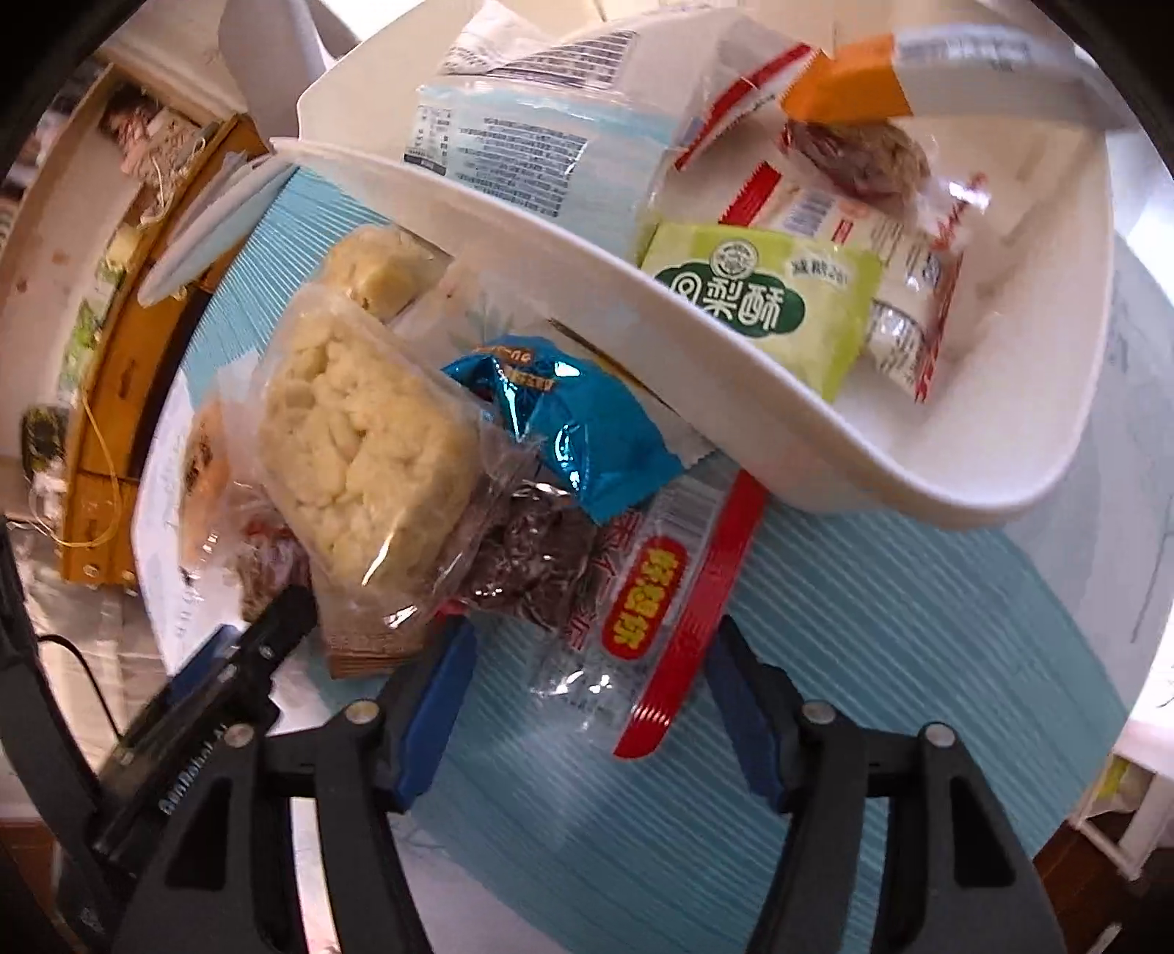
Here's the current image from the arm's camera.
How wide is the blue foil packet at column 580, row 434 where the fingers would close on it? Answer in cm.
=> 3
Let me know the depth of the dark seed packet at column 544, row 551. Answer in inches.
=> 5
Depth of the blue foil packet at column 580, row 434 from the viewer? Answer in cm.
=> 11
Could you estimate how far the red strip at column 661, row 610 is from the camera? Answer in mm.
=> 112
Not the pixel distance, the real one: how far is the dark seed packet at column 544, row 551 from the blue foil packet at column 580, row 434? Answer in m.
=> 0.03
